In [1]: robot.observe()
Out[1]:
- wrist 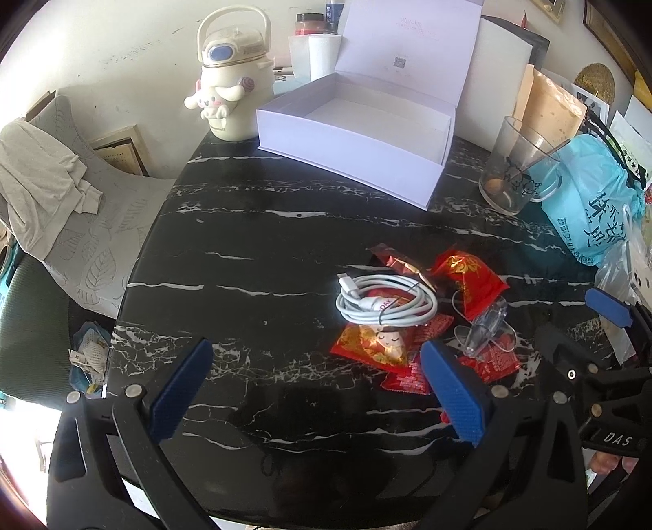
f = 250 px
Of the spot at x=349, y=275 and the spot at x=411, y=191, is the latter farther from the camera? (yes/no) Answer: Yes
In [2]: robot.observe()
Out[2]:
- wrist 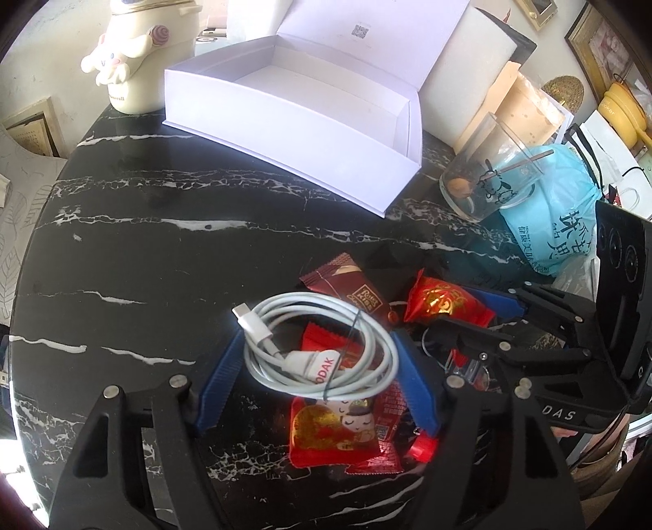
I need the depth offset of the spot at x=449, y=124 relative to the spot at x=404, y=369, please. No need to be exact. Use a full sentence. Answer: The depth of the spot at x=449, y=124 exceeds that of the spot at x=404, y=369 by 22 centimeters.
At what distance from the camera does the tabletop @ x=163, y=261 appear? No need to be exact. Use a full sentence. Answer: The distance from the camera to the tabletop @ x=163, y=261 is 13 centimeters.
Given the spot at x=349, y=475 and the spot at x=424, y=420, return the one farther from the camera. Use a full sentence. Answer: Of the spot at x=349, y=475 and the spot at x=424, y=420, the one farther from the camera is the spot at x=349, y=475.
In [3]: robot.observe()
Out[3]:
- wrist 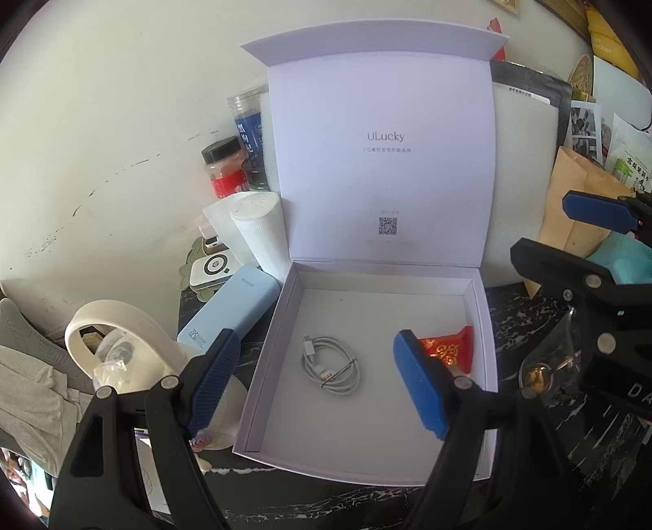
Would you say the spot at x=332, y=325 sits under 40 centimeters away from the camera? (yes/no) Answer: Yes
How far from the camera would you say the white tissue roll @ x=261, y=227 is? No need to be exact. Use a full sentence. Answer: The z-distance from the camera to the white tissue roll @ x=261, y=227 is 25 centimeters.
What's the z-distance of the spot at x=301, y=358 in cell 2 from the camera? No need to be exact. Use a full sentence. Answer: The depth of the spot at x=301, y=358 in cell 2 is 10 centimeters.
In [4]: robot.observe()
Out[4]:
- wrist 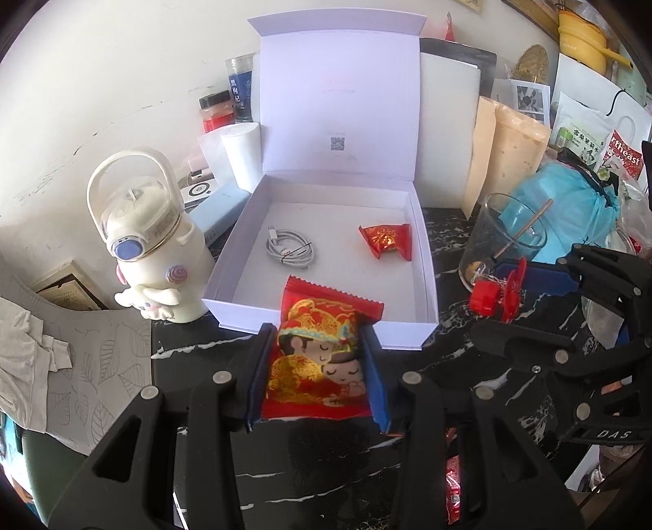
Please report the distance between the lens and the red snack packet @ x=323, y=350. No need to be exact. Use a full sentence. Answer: In camera coordinates, the red snack packet @ x=323, y=350 has a depth of 10 centimeters.
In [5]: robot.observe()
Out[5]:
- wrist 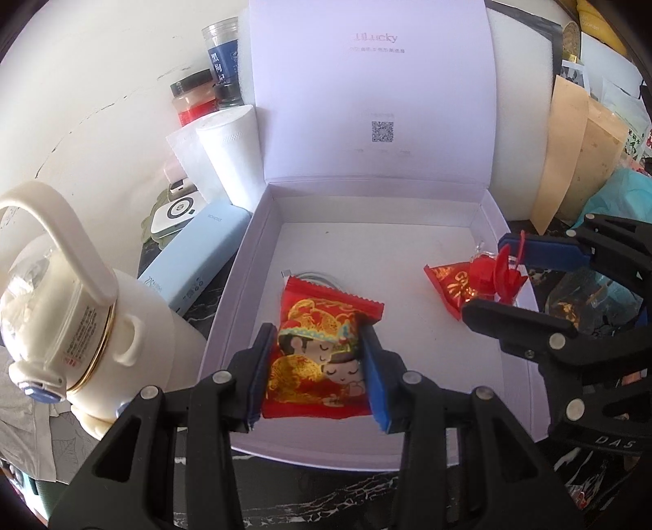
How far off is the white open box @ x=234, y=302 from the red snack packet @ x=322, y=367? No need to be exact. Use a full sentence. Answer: The actual distance between the red snack packet @ x=322, y=367 and the white open box @ x=234, y=302 is close to 10 centimeters.
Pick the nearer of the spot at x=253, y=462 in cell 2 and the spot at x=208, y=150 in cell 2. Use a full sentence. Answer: Looking at the spot at x=253, y=462 in cell 2 and the spot at x=208, y=150 in cell 2, the camera sits closer to the spot at x=253, y=462 in cell 2.
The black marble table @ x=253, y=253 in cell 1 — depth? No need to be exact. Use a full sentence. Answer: The image puts the black marble table @ x=253, y=253 in cell 1 at a depth of 21 centimeters.
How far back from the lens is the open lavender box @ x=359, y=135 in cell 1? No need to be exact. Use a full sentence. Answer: The z-distance from the camera to the open lavender box @ x=359, y=135 in cell 1 is 22 centimeters.
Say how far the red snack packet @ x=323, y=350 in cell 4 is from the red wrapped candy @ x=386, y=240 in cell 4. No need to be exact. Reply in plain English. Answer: Straight-line distance, the red snack packet @ x=323, y=350 in cell 4 to the red wrapped candy @ x=386, y=240 in cell 4: 22 centimeters.
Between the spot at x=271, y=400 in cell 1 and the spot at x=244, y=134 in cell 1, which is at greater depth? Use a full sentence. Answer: Of the spot at x=271, y=400 in cell 1 and the spot at x=244, y=134 in cell 1, the one with the larger depth is the spot at x=244, y=134 in cell 1.
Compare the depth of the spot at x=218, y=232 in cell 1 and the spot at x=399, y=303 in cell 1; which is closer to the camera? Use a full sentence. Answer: Of the spot at x=218, y=232 in cell 1 and the spot at x=399, y=303 in cell 1, the lower depth value goes to the spot at x=399, y=303 in cell 1.
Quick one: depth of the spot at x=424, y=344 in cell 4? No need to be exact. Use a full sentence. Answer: The image puts the spot at x=424, y=344 in cell 4 at a depth of 24 centimeters.
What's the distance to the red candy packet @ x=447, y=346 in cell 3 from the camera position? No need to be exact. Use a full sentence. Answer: The image puts the red candy packet @ x=447, y=346 in cell 3 at a depth of 21 centimeters.
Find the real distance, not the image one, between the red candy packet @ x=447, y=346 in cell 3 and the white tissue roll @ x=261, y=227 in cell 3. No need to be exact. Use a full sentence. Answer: The vector from the red candy packet @ x=447, y=346 in cell 3 to the white tissue roll @ x=261, y=227 in cell 3 has a length of 23 centimeters.
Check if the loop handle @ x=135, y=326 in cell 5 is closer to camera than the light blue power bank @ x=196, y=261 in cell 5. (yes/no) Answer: Yes
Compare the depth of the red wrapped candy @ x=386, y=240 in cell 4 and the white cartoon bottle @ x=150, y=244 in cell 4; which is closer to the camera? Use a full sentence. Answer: Of the white cartoon bottle @ x=150, y=244 in cell 4 and the red wrapped candy @ x=386, y=240 in cell 4, the one nearer the lens is the white cartoon bottle.
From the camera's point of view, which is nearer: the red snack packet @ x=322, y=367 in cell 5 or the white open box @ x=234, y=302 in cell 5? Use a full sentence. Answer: Checking the red snack packet @ x=322, y=367 in cell 5 against the white open box @ x=234, y=302 in cell 5, the one with less depth is the red snack packet.
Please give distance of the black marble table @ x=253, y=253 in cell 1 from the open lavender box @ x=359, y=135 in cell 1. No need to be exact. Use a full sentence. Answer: The distance separating the black marble table @ x=253, y=253 in cell 1 and the open lavender box @ x=359, y=135 in cell 1 is roughly 15 centimeters.
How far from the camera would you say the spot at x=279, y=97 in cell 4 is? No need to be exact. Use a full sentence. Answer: The camera is separated from the spot at x=279, y=97 in cell 4 by 29 centimeters.
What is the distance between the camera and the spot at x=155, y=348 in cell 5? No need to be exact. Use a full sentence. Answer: The distance between the lens and the spot at x=155, y=348 in cell 5 is 10 centimeters.
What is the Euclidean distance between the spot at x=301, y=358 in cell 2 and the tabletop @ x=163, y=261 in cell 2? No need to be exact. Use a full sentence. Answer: A straight line from the spot at x=301, y=358 in cell 2 to the tabletop @ x=163, y=261 in cell 2 would be 10 centimeters long.
